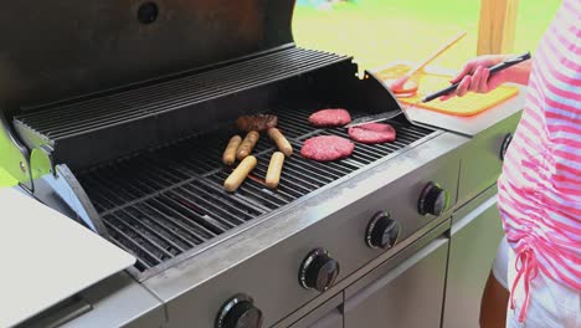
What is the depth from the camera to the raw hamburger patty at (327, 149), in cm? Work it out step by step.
Opposite edges: (300, 148), (354, 148)
True size across the line of sight ~ 9.5 cm
Size in the image = 354 - 300 = 54 px
Focal length ~ 550 px
Distance from the camera = focal length * true size / size in the image = 550 * 9.5 / 54 = 96.8 cm
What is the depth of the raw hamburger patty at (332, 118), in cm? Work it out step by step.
Opposite edges: (308, 117), (351, 117)
True size across the line of sight ~ 8.6 cm
Size in the image = 351 - 308 = 43 px
Distance from the camera = focal length * true size / size in the image = 550 * 8.6 / 43 = 110.0 cm
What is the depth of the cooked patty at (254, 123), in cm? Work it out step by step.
Opposite edges: (236, 123), (277, 121)
True size across the line of sight ~ 8.2 cm
Size in the image = sqrt((277 - 236)**2 + (123 - 121)**2) = 41 px
Distance from the camera = focal length * true size / size in the image = 550 * 8.2 / 41 = 110.0 cm
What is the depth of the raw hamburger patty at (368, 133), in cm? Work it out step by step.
Opposite edges: (348, 135), (396, 131)
True size across the line of sight ~ 9.0 cm
Size in the image = sqrt((396 - 348)**2 + (135 - 131)**2) = 48 px
Distance from the camera = focal length * true size / size in the image = 550 * 9.0 / 48 = 103.1 cm
